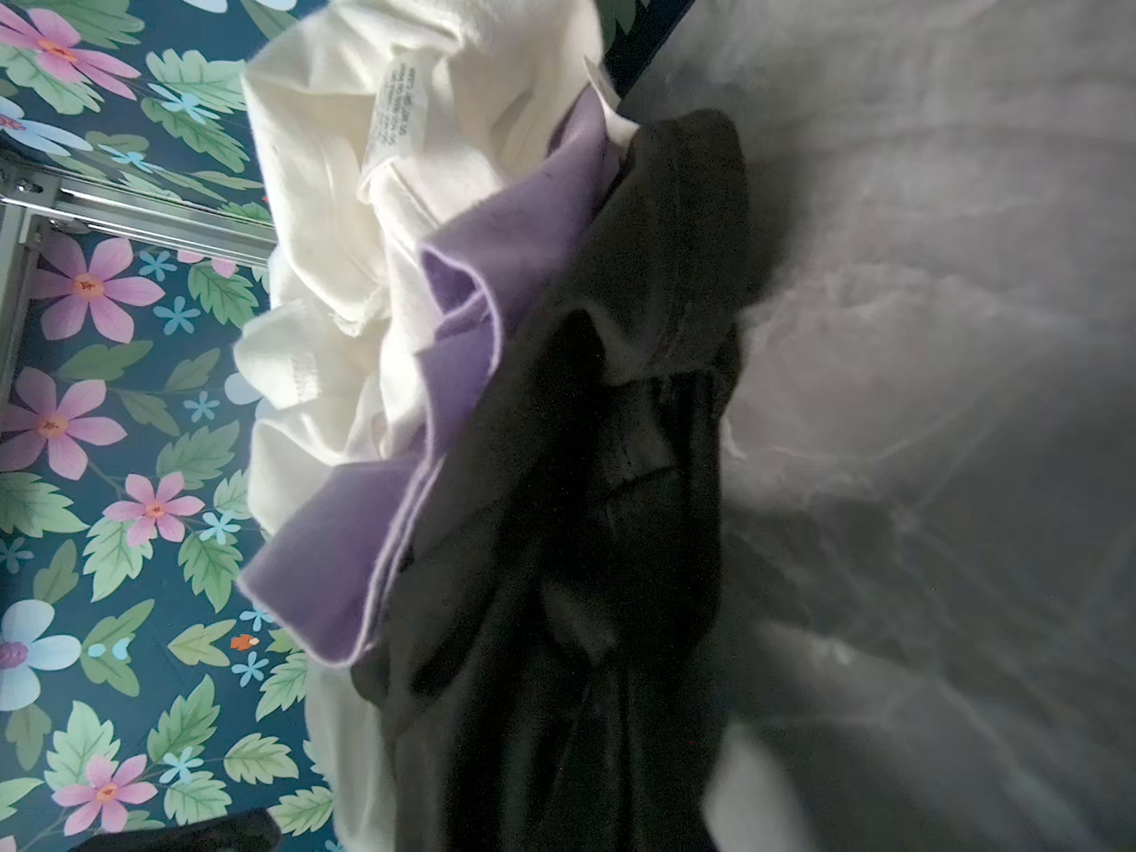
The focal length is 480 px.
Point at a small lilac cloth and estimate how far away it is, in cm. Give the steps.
Location: (320, 575)
Opposite edges: (292, 632), (591, 90)
Size in the image = sqrt((591 - 292)^2 + (632 - 90)^2) = 619 px
Actual size: about 14.3 cm
Distance = focal length * actual size / size in the image = 480 * 14.3 / 619 = 11.1 cm
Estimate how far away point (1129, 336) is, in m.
0.053
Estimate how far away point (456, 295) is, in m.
0.098
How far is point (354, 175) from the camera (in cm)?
13.5
